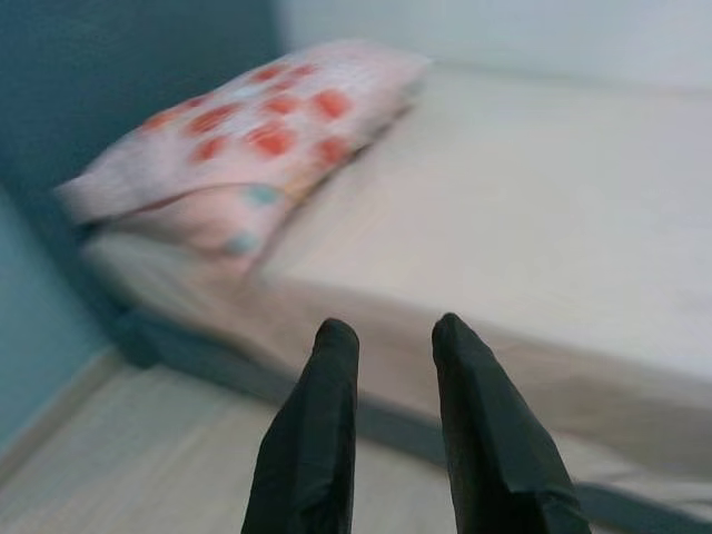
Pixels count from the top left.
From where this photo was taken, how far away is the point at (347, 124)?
approx. 0.758m

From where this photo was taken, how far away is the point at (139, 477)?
approx. 0.851m

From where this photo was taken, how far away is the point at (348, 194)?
approx. 0.748m

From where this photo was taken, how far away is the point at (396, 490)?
approx. 0.803m

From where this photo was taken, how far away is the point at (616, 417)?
approx. 0.520m

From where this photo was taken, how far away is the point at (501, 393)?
approx. 0.075m

